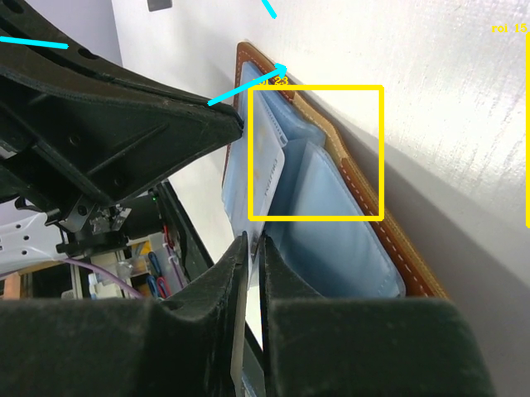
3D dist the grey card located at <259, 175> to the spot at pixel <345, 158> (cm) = 4
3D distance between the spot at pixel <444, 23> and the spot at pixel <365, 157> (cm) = 4
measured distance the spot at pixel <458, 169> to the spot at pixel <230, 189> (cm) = 13
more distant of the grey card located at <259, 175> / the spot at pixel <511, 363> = grey card located at <259, 175>
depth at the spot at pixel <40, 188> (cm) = 16
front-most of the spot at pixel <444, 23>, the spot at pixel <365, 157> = spot at pixel <444, 23>
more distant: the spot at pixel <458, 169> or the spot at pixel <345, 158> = spot at pixel <345, 158>
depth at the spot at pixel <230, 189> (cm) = 19
